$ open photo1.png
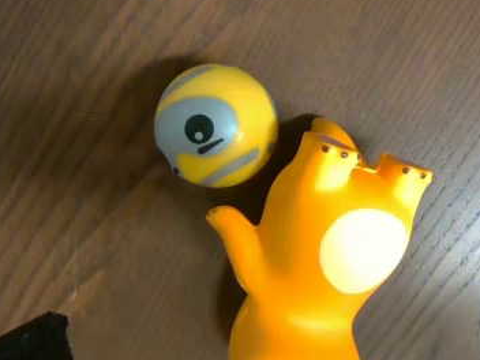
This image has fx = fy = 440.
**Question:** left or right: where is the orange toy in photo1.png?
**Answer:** Right.

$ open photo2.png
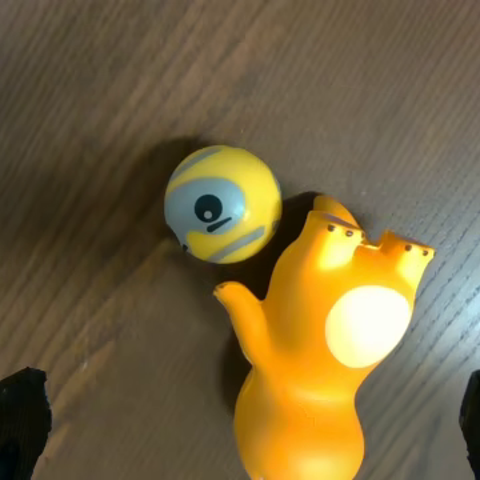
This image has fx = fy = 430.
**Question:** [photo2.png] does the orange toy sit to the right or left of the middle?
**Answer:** Right.

